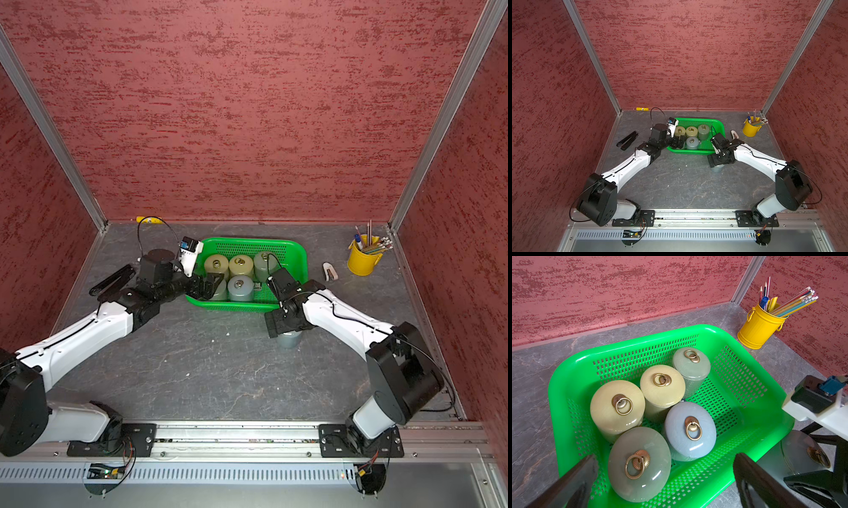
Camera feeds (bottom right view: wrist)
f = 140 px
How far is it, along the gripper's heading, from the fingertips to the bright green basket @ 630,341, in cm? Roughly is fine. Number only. 22
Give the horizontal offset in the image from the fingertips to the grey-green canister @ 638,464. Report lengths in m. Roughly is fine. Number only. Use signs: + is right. -0.03
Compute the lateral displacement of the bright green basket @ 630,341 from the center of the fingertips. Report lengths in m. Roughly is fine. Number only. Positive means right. -0.07
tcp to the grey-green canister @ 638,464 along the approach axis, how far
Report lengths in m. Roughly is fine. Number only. 0.05
